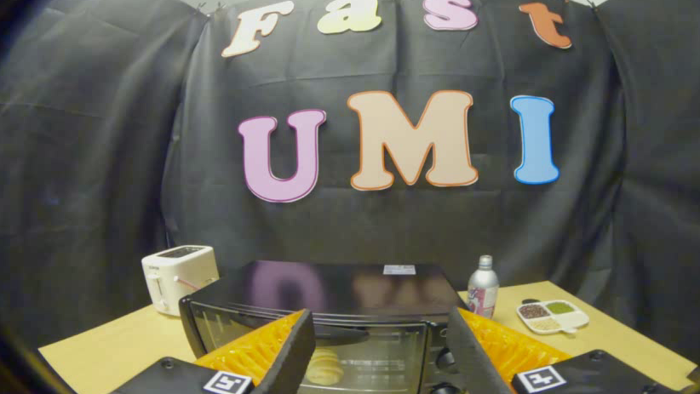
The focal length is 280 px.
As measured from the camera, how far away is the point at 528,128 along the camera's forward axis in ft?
2.22

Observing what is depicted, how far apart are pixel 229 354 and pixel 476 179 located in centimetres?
75.1

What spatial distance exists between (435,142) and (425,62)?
298 millimetres

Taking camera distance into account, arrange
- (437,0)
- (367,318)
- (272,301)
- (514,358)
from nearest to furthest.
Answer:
(514,358) < (367,318) < (272,301) < (437,0)

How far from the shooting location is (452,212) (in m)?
0.73

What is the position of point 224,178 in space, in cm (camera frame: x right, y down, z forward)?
(-42.3, -7.3, 86.9)

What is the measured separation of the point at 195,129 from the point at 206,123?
57mm

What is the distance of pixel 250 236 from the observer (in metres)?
0.85

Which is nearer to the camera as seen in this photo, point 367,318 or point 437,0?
point 367,318

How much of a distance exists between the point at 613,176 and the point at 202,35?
1.80 meters

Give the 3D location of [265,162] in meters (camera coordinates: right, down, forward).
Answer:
(-0.264, -0.121, 0.833)

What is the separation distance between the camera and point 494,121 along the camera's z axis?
696 mm

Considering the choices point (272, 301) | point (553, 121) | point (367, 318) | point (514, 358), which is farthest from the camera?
point (553, 121)

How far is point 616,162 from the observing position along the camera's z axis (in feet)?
1.98

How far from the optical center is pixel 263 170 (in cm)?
83.5

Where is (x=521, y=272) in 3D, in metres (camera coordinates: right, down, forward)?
(0.516, 0.267, 0.704)

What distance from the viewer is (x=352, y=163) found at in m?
0.77

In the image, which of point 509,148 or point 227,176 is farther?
point 227,176

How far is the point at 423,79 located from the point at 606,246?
35.64 inches

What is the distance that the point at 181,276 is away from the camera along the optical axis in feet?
1.84

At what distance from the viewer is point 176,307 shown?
521mm

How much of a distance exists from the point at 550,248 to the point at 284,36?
1.23 meters

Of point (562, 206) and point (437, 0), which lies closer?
point (562, 206)
